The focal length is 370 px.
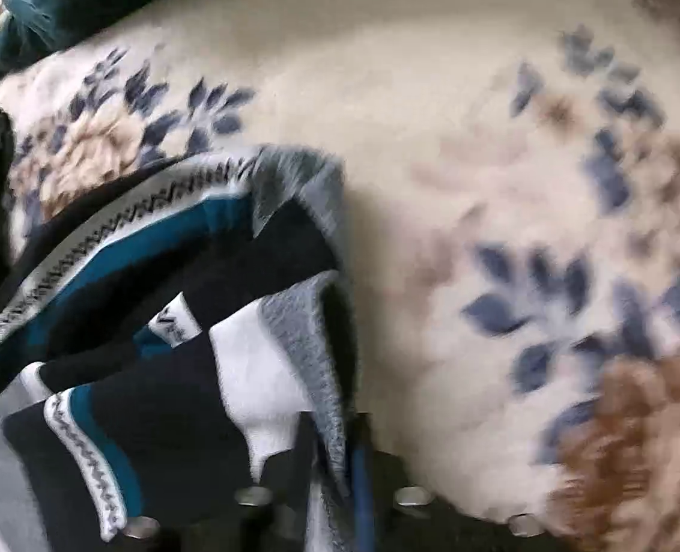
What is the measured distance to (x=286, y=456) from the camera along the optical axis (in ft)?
0.299

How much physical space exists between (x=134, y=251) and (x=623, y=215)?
0.239 metres

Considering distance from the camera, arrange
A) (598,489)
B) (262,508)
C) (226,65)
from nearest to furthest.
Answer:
1. (262,508)
2. (598,489)
3. (226,65)

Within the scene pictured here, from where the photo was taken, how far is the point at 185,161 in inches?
6.28

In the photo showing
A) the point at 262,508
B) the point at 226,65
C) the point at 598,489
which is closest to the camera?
the point at 262,508

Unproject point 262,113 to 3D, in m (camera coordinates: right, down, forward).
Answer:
(-0.040, -0.088, 0.181)

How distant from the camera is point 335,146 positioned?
17.0cm

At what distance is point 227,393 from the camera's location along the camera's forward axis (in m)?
0.133

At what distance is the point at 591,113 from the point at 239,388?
0.710 feet

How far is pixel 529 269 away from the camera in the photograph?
14.4 centimetres

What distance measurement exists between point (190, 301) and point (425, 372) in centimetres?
10.2

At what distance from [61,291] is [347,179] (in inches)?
6.59

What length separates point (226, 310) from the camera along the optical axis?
5.62 inches

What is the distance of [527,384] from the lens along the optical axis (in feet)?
0.438

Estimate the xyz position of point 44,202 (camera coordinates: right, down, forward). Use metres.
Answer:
(-0.212, -0.062, 0.201)

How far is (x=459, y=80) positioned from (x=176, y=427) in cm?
21.2

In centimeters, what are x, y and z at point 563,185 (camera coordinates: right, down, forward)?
(10.3, -4.5, 14.6)

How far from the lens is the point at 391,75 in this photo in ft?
0.564

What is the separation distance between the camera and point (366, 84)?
0.173 metres

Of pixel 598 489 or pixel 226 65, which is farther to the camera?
pixel 226 65

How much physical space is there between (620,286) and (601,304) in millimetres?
15

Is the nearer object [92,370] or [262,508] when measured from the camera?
[262,508]
